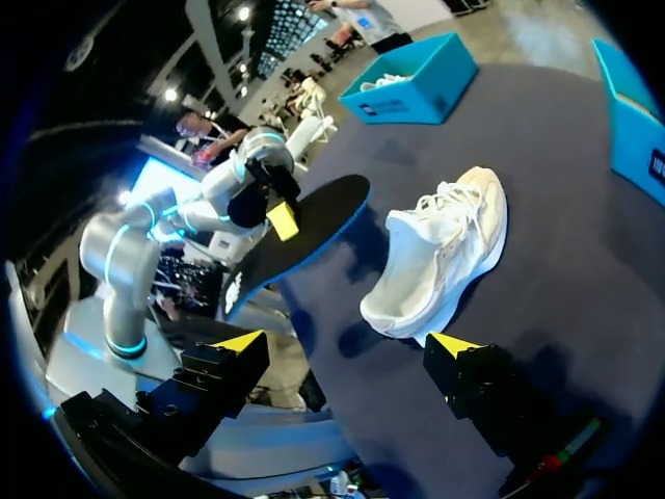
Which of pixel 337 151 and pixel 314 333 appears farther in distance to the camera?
pixel 337 151

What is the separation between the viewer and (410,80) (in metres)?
0.34

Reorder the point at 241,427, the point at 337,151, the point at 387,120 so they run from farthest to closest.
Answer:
the point at 337,151 → the point at 387,120 → the point at 241,427

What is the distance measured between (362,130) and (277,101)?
6572 millimetres

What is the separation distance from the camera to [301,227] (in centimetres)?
22.6

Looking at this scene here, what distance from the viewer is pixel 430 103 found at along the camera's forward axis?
0.39 metres

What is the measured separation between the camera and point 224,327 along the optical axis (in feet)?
7.85

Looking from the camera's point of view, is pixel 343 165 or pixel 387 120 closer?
pixel 387 120

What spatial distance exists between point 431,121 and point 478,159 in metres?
0.19

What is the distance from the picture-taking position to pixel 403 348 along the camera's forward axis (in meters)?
0.32

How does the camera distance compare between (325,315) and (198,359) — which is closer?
(198,359)

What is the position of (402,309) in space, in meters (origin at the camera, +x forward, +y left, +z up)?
(0.255, -0.068, -0.065)

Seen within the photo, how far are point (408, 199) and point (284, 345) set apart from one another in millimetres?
1927

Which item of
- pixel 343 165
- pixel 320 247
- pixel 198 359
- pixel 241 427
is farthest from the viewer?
pixel 343 165

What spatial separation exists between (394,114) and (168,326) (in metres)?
3.15

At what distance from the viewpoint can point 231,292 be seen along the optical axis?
0.25 m

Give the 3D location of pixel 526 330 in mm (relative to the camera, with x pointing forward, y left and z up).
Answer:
(196, -227, -94)

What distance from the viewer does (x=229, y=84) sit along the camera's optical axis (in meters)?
4.47

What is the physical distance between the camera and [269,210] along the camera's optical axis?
0.23 metres

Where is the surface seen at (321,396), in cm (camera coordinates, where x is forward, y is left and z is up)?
(92.7, 12.8, -70.5)

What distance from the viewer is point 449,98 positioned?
395 mm

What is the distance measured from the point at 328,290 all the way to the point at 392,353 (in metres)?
0.23

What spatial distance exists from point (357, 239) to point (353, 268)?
71 mm
